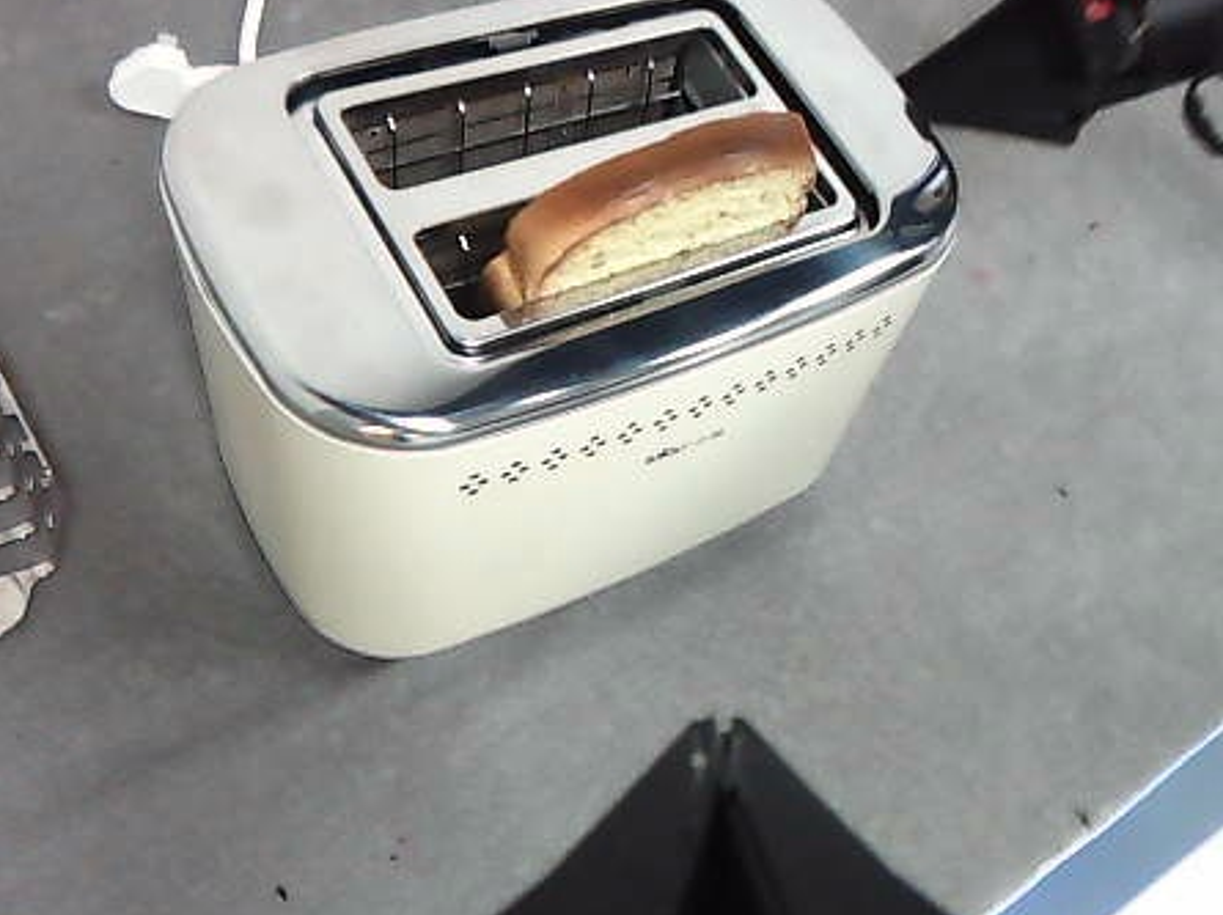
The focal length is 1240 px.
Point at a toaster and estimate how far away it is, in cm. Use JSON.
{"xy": [452, 465], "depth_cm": 35.6}
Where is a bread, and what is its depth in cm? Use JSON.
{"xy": [718, 188], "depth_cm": 36.0}
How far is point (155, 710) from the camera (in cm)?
46.3
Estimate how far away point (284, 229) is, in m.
0.360
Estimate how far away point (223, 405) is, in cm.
43.1
